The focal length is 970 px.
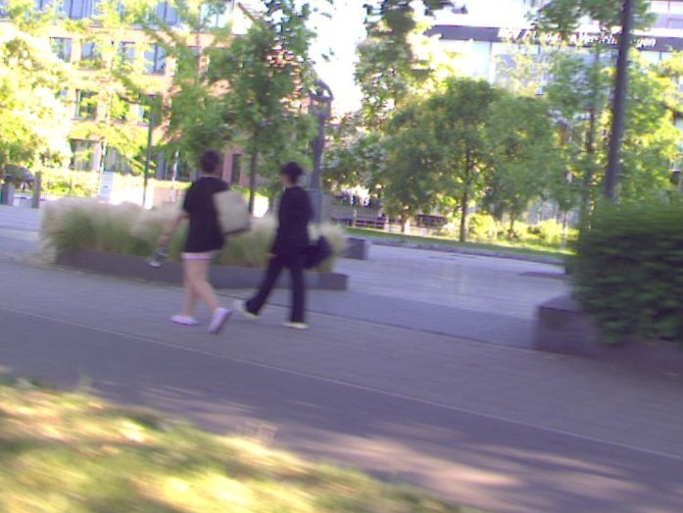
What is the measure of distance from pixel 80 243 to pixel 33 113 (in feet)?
109

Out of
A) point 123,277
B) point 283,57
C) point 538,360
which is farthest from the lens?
point 283,57

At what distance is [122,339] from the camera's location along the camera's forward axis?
8.34m

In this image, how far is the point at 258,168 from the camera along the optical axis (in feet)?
66.7

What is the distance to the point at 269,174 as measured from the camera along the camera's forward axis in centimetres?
2171

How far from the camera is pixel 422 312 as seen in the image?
1220cm

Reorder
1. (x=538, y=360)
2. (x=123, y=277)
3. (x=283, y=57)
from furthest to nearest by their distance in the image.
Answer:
(x=283, y=57) > (x=123, y=277) > (x=538, y=360)

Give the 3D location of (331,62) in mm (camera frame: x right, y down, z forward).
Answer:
(-161, -3986, 20673)

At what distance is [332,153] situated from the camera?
38.2m

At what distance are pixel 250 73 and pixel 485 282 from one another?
6.04m

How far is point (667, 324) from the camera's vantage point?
8.47 m

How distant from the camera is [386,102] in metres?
38.8

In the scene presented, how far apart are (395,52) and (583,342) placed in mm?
4553

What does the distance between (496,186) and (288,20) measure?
13.1m

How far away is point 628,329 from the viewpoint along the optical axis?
8.85 meters

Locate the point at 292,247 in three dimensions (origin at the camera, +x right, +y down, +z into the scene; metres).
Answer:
(-0.46, -0.08, 9.53)

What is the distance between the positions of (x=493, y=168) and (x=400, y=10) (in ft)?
66.3

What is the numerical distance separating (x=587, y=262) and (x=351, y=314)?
3.34 metres

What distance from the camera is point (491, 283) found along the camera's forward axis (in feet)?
58.7

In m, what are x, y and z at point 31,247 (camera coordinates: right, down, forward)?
(-5.17, -0.15, 16.84)

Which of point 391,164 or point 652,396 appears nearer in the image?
point 652,396

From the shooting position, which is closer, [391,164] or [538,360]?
[538,360]
